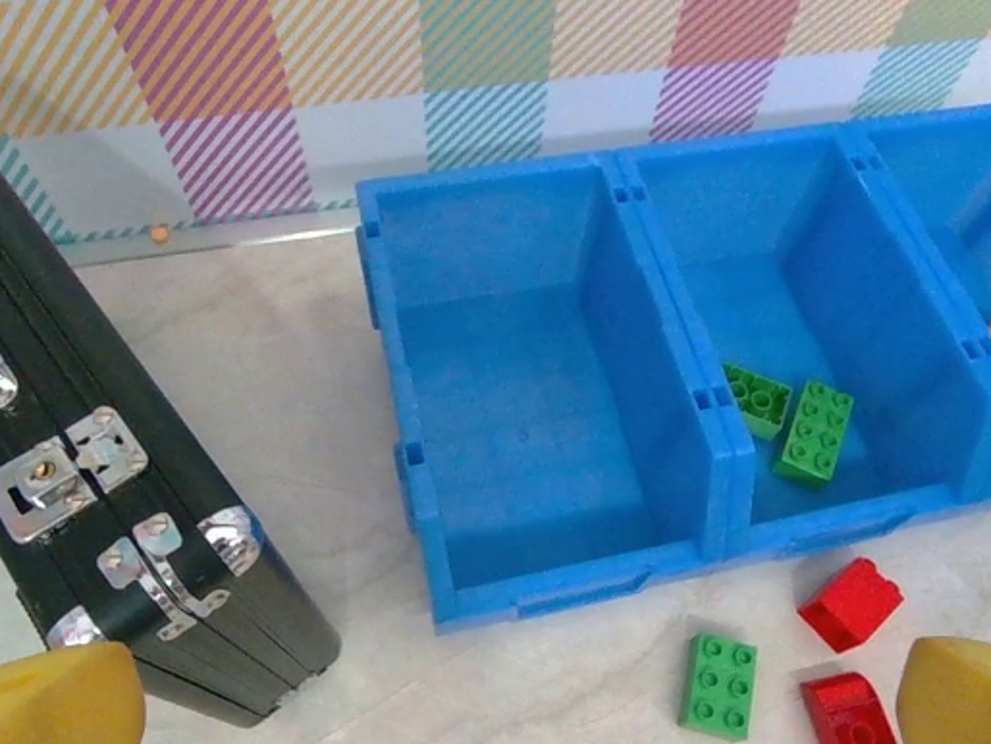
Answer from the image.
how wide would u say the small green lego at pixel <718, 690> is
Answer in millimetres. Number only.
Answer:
33
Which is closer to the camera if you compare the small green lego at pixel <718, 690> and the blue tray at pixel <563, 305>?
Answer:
small green lego
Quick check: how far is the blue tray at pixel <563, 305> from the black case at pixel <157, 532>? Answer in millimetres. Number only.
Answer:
350
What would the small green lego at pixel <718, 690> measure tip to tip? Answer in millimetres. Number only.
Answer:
48
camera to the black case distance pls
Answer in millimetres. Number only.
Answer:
220
